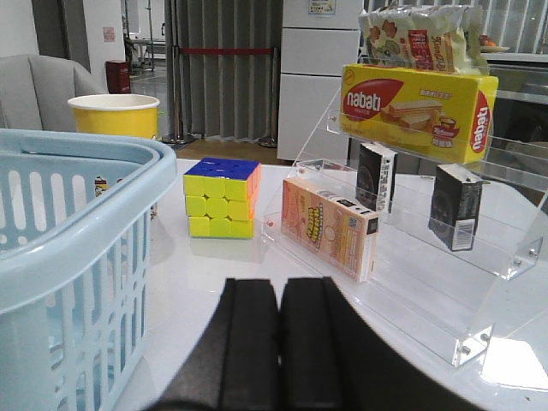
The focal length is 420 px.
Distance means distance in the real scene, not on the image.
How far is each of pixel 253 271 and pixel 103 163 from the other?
0.769 ft

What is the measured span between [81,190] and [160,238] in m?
0.240

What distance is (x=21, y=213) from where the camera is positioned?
369mm

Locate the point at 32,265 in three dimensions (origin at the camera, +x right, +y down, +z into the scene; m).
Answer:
(-0.094, 0.028, 0.167)

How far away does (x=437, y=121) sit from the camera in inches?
18.23

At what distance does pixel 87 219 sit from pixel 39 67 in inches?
68.30

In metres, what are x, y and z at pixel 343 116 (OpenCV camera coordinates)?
(0.100, -0.109, 0.583)

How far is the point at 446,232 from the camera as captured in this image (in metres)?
0.417

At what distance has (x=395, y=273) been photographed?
0.520 metres

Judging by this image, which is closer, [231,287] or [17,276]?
[231,287]

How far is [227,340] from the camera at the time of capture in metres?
0.088

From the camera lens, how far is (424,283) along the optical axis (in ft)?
1.647

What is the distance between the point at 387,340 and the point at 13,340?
1.066ft

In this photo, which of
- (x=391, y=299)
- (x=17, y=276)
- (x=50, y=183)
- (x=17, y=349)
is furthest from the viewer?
(x=391, y=299)

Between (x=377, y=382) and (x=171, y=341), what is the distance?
35.2 cm

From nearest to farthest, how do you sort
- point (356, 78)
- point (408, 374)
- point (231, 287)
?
point (408, 374) < point (231, 287) < point (356, 78)

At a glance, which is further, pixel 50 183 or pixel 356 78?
pixel 356 78

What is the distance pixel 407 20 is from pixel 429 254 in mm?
299

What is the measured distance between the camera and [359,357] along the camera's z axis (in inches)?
3.21

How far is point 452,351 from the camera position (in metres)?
0.397

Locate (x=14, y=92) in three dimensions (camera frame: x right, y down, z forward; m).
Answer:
(-0.940, -0.378, 1.555)

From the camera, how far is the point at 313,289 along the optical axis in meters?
0.110

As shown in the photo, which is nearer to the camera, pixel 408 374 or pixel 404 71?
pixel 408 374
